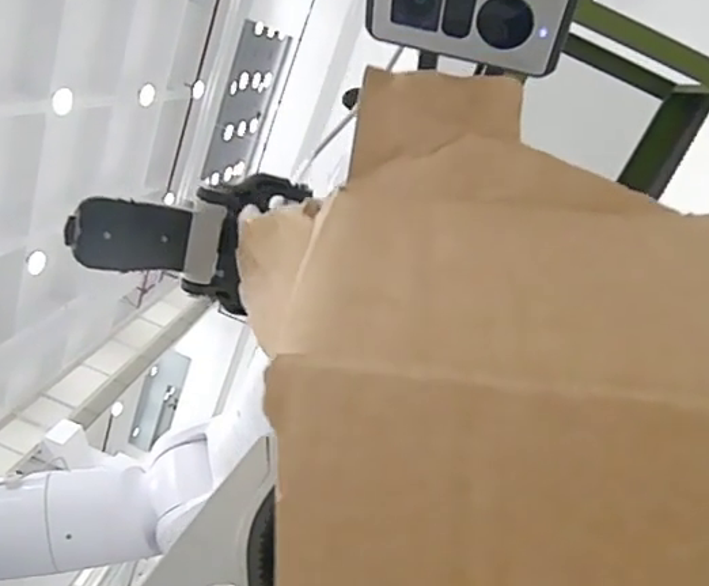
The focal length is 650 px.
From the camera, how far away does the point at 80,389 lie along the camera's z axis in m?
5.900

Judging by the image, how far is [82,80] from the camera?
5.323m

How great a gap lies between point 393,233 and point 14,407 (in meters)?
6.202

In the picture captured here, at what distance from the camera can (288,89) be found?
6.790m

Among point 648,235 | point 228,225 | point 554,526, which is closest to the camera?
point 554,526

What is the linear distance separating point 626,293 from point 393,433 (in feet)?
0.151

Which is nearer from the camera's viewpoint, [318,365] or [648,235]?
[318,365]

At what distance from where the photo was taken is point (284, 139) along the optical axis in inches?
269.31

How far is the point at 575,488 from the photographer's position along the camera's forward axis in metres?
0.067

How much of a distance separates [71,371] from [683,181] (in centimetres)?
633.6

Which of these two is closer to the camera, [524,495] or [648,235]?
[524,495]

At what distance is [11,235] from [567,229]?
18.322ft

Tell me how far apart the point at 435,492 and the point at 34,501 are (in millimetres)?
527

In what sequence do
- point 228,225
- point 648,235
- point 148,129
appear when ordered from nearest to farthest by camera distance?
point 648,235, point 228,225, point 148,129

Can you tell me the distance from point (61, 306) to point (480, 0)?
6.244 m

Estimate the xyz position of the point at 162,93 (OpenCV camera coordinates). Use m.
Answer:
(-1.796, -1.840, 6.340)

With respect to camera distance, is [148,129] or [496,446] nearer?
[496,446]

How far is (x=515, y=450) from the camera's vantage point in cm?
6.9

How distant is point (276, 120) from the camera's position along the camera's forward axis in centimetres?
684.2

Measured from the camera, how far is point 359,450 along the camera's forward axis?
0.225ft

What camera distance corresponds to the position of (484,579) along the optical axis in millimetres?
62

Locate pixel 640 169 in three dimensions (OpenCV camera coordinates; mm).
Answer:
(485, -212, 1174)

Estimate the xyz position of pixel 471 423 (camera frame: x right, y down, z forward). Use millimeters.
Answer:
(13, 14, 70)
